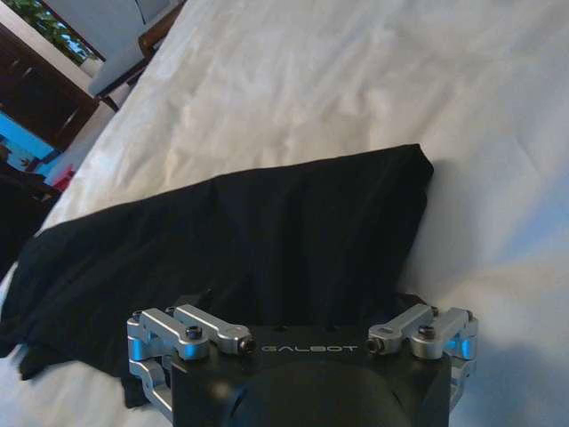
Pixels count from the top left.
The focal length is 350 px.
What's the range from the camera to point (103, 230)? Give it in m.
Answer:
~0.395 m.
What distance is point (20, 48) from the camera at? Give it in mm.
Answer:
~4067 mm.
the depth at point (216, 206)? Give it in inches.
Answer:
~12.0 in.
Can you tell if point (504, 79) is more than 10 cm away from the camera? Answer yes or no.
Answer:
Yes.
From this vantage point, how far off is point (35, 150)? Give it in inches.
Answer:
~169.1 in.
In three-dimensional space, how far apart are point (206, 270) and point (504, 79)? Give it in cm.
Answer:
~25.2 cm.
